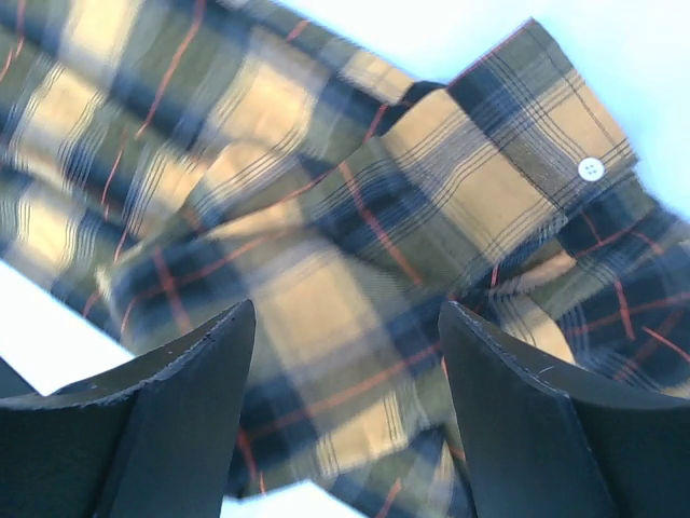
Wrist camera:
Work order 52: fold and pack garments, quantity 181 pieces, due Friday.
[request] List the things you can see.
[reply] plaid garment, white button, two gripper fingers
[request] how far is the point at column 507, row 162 from the surface at column 491, row 140 in real life
Report lengths in inches.
[reply] 0.6
[request] Is it the case that the surface at column 130, row 413 lies farther from the camera than the surface at column 645, row 284? Return a boolean.
[reply] False
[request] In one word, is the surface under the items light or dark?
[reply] Light
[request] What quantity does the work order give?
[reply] 181 pieces
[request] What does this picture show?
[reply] A crumpled plaid garment lies on a pale surface, with two dark gripper fingers in front of it.
